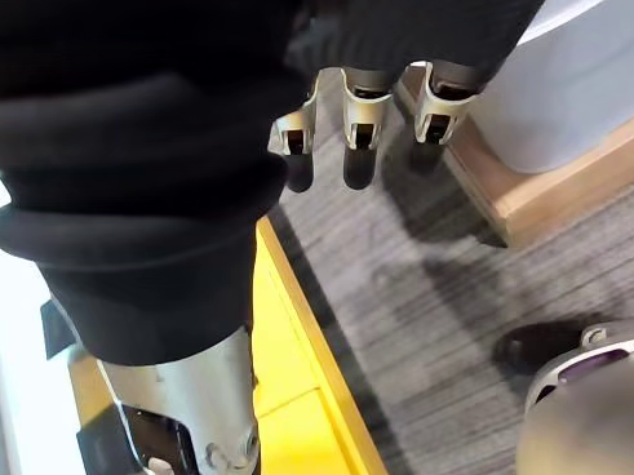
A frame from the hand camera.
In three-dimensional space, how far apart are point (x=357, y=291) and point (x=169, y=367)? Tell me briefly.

Roughly 60.7 cm.

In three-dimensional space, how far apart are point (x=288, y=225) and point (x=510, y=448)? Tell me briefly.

Roughly 50.1 cm.

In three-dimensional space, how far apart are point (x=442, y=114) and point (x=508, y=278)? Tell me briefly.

Roughly 49.7 cm.

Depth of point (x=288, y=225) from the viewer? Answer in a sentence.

The camera is 75.3 cm from point (x=288, y=225).

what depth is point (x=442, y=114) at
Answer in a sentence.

That's 13.0 cm.

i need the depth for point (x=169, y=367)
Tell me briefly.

Maybe 6.7 cm.

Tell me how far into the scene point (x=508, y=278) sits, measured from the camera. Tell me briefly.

Around 56.0 cm.

